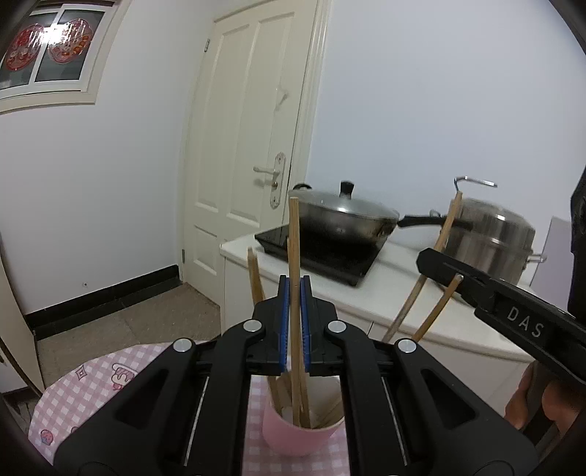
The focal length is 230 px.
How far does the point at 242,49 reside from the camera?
986 millimetres

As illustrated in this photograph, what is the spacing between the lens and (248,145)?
1066 mm

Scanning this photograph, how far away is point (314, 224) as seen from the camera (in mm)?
542

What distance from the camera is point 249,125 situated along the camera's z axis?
104.6cm

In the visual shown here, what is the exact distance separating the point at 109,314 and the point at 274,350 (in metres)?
1.597

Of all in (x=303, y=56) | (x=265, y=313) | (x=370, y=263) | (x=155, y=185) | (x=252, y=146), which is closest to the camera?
(x=265, y=313)

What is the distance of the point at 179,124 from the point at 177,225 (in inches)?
28.38

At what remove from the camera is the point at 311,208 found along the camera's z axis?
523 millimetres

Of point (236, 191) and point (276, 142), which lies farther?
point (236, 191)

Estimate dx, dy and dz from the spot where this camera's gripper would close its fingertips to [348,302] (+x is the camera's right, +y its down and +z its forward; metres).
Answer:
(0.101, 0.107, 0.269)

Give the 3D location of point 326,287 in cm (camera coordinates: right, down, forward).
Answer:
(6.3, 12.4, 44.3)

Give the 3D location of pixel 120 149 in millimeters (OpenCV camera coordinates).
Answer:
(-1043, -457, 1001)

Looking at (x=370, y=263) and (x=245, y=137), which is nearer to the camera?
(x=370, y=263)

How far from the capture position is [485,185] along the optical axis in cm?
57.9

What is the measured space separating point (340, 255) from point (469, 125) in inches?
26.43

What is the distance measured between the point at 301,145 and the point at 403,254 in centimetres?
59.1

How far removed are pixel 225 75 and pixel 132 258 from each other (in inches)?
52.24

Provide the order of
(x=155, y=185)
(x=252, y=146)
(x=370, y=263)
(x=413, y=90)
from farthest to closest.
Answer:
(x=155, y=185), (x=252, y=146), (x=413, y=90), (x=370, y=263)

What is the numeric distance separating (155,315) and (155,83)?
1483mm

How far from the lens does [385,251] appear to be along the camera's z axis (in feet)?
2.313

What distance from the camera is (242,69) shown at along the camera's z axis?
101.0 centimetres

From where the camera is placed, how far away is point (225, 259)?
1.787 feet

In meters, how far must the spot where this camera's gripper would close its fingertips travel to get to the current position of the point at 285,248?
0.379

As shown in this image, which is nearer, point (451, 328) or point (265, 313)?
point (265, 313)

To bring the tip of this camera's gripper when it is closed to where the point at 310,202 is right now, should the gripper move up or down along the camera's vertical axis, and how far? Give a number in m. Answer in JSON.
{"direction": "up", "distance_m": 0.091}

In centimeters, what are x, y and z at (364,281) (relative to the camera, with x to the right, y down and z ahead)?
(15.9, 12.5, 49.1)

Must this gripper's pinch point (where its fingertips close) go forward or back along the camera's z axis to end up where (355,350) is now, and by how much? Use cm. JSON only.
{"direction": "back", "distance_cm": 6.5}
